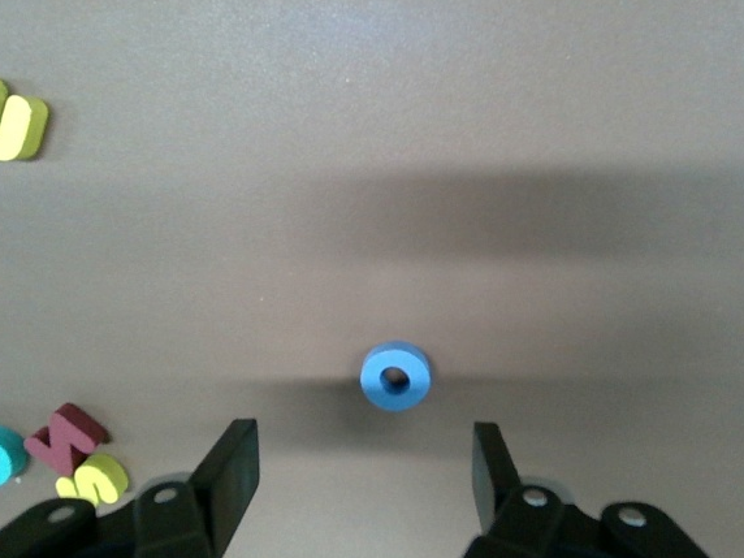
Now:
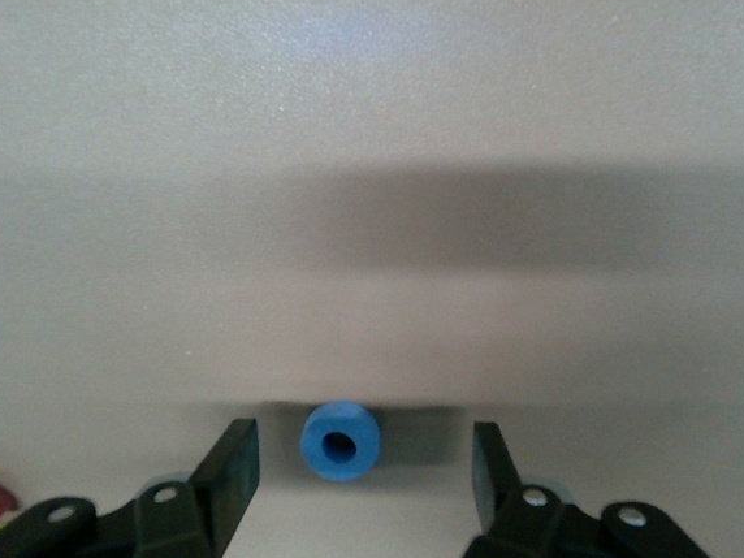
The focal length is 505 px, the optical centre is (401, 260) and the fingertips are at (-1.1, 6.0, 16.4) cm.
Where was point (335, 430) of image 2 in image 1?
[392, 365]
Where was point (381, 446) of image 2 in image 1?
[430, 383]
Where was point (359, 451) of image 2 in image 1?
[412, 385]
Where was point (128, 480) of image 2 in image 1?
[199, 438]
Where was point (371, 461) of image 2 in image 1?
[419, 398]
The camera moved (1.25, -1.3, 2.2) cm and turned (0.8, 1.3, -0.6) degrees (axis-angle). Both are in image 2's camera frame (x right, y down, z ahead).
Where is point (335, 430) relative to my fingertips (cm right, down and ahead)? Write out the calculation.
Same point in image 1: (392, 365)
Lens distortion: small
Without the rotation = (392, 365) rotated by (-0.8, -1.3, 0.6) degrees = (379, 372)
Shift in y = 372 - 430 = -58 px
Pixels from centre = 372 - 260 = 112 px
Depth = (focal length * move down - pixels from centre * move ahead) / shift = (505 * (-1.3) - 112 * 2.2) / (-58) = (-656.5 - 246.4) / (-58) = -902.9 / (-58) = 15.6 cm
Right of the camera = (x - centre x) * depth / focal length = (335 - 401) * 15.6 / 505 = -2.0 cm
Down from the camera = (y - centre y) * depth / focal length = (430 - 260) * 15.6 / 505 = 5.3 cm
Offset = (right, down, depth) - fingertips = (-2.0, 5.3, 15.6) - (-1.1, 6.0, 16.4) = (-0.9, -0.7, -0.8) cm
Between the fingers? yes
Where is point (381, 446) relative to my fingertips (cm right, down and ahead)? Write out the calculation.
Same point in image 1: (430, 383)
Lens distortion: small
Without the rotation = (430, 383) rotated by (-0.8, -1.3, 0.6) degrees = (417, 391)
Shift in y = 391 - 446 = -55 px
Pixels from centre = 391 - 260 = 131 px
Depth = (focal length * move down - pixels from centre * move ahead) / shift = (505 * (-1.3) - 131 * 2.2) / (-55) = (-656.5 - 288.2) / (-55) = -944.7 / (-55) = 17.2 cm
Right of the camera = (x - centre x) * depth / focal length = (381 - 401) * 17.2 / 505 = -0.7 cm
Down from the camera = (y - centre y) * depth / focal length = (446 - 260) * 17.2 / 505 = 6.3 cm
Offset = (right, down, depth) - fingertips = (-0.7, 6.3, 17.2) - (-1.1, 6.0, 16.4) = (0.4, 0.3, 0.8) cm
Between the fingers? maybe
